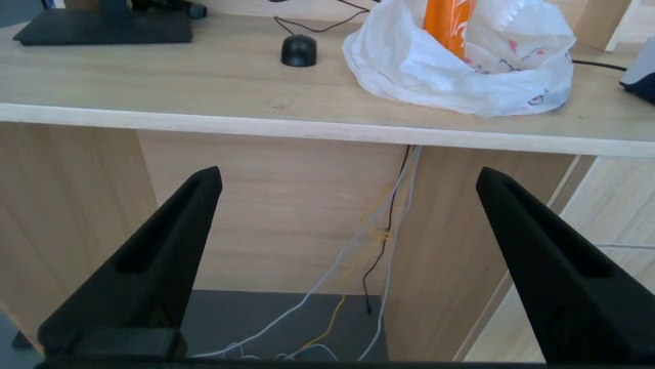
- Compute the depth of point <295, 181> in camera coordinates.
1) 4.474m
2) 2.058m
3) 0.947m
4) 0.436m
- 3) 0.947m
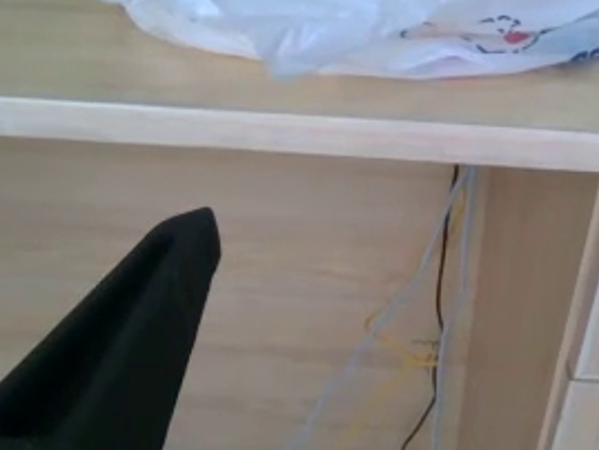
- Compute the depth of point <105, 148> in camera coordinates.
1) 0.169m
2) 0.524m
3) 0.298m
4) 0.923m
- 4) 0.923m
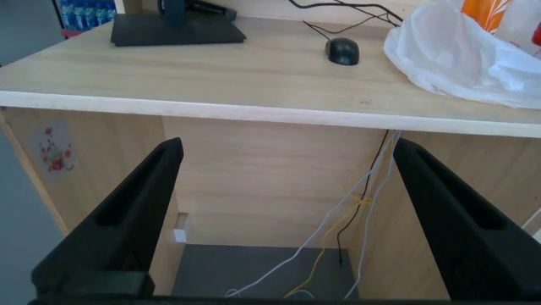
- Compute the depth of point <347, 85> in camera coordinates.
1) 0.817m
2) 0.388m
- 2) 0.388m
